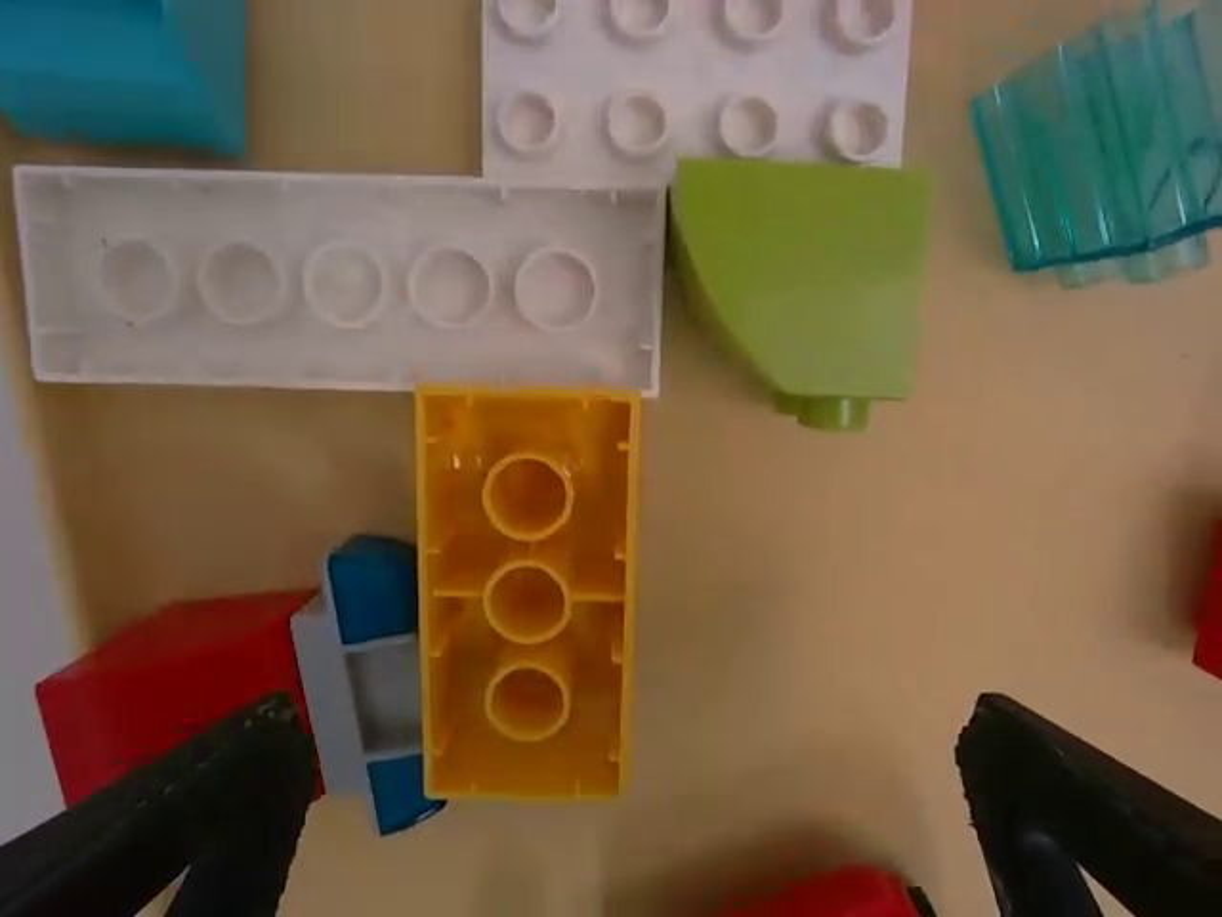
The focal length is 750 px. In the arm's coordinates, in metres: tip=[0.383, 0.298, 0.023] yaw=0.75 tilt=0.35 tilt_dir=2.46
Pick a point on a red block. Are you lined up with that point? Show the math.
Red block: at (182, 694)
Spot straight below the gripper: (637, 674)
Error right in the picture ≈ -0.069 m
Error up in the picture ≈ -0.002 m
Picture right, in the arm's axes = (cos(yaw), sin(yaw)) = (cos(0.75), sin(0.75)) = (0.732, 0.682)
Picture up, in the arm's axes = (-sin(yaw), cos(yaw)) = (-0.682, 0.732)
Move = error right × picture right + error up × picture up = -0.069 × (0.732, 0.682) + (-0.002) × (-0.682, 0.732) = (-0.049, -0.049) m
New position = tip + move = (0.383, 0.298) + (-0.049, -0.049) = (0.334, 0.249) m
Length of the move = √((-0.049)² + (-0.049)²) = 0.069 m
Lined up (within 0.02 m)? 0.069 ≥ 0.02, so no
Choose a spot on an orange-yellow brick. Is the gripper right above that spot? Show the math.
Orange-yellow brick: at (529, 598)
Spot straight below the gripper: (637, 674)
Error right in the picture ≈ -0.017 m
Error up in the picture ≈ 0.011 m
Picture right, in the arm's axes = (cos(yaw), sin(yaw)) = (cos(0.75), sin(0.75)) = (0.732, 0.682)
Picture up, in the arm's axes = (-sin(yaw), cos(yaw)) = (-0.682, 0.732)
Move = error right × picture right + error up × picture up = -0.017 × (0.732, 0.682) + 0.011 × (-0.682, 0.732) = (-0.020, -0.004) m
New position = tip + move = (0.383, 0.298) + (-0.020, -0.004) = (0.363, 0.294) m
Length of the move = √((-0.020)² + (-0.004)²) = 0.02040 m
Lined up (within 0.02 m)? 0.02040 ≥ 0.02, so no
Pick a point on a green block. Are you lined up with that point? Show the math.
Green block: at (820, 277)
Spot straight below the gripper: (637, 674)
Error right in the picture ≈ 0.024 m
Error up in the picture ≈ 0.058 m
Picture right, in the arm's axes = (cos(yaw), sin(yaw)) = (cos(0.75), sin(0.75)) = (0.732, 0.682)
Picture up, in the arm's axes = (-sin(yaw), cos(yaw)) = (-0.682, 0.732)
Move = error right × picture right + error up × picture up = 0.024 × (0.732, 0.682) + 0.058 × (-0.682, 0.732) = (-0.022, 0.059) m
New position = tip + move = (0.383, 0.298) + (-0.022, 0.059) = (0.361, 0.357) m
Length of the move = √((-0.022)² + 0.059²) = 0.063 m
Lined up (within 0.02 m)? 0.063 ≥ 0.02, so no
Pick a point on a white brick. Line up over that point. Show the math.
White brick: at (346, 281)
Spot straight below the gripper: (637, 674)
Error right in the picture ≈ -0.046 m
Error up in the picture ≈ 0.061 m
Picture right, in the arm's axes = (cos(yaw), sin(yaw)) = (cos(0.75), sin(0.75)) = (0.732, 0.682)
Picture up, in the arm's axes = (-sin(yaw), cos(yaw)) = (-0.682, 0.732)
Move = error right × picture right + error up × picture up = -0.046 × (0.732, 0.682) + 0.061 × (-0.682, 0.732) = (-0.075, 0.013) m
New position = tip + move = (0.383, 0.298) + (-0.075, 0.013) = (0.308, 0.311) m
Length of the move = √((-0.075)² + 0.013²) = 0.076 m
Lined up before the move (within 0.02 m)? 0.076 ≥ 0.02, so no
